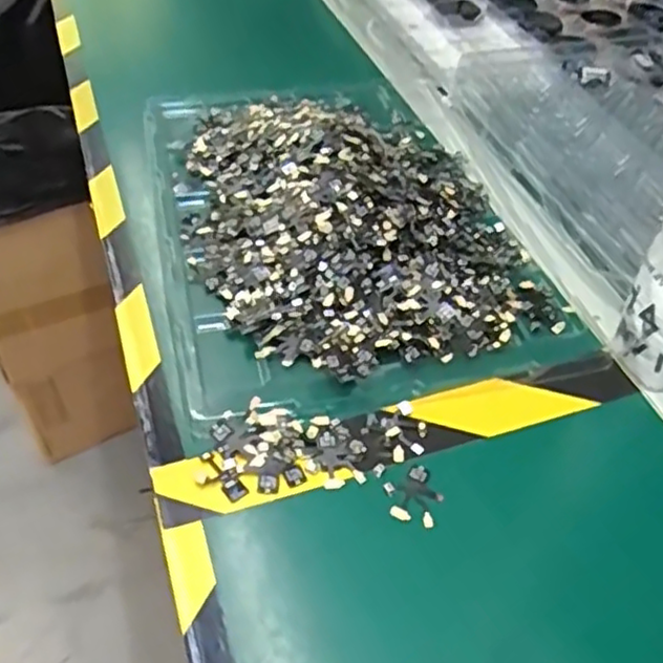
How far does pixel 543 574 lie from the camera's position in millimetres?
371

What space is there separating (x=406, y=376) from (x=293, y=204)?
0.165 metres

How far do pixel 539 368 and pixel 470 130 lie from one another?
27.6 cm

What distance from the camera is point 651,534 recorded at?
0.388m

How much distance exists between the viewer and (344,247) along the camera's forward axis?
0.507 m

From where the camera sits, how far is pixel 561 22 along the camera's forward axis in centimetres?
82.4

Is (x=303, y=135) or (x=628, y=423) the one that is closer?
(x=628, y=423)

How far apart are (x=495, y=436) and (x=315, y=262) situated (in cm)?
17.1

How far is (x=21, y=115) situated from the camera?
87.8cm

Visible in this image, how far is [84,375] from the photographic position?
1.166 meters

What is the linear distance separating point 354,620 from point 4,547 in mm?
1023

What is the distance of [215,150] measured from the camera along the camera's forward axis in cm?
60.8

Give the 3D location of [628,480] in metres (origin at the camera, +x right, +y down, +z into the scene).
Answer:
(0.170, 0.086, 0.412)

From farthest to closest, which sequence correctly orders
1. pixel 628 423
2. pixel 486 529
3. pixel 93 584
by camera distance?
pixel 93 584 > pixel 628 423 > pixel 486 529

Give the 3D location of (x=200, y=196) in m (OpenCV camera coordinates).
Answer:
(-0.103, -0.106, 0.570)

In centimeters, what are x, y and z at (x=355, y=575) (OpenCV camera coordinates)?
(1.2, 12.3, 36.3)

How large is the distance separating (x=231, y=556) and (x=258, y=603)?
0.097 ft

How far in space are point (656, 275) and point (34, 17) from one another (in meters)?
1.326

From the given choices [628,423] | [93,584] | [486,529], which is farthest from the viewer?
[93,584]

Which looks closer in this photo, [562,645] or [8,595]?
[562,645]

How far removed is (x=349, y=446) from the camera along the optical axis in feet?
1.363

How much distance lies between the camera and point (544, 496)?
403mm

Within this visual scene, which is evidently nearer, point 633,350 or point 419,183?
point 633,350
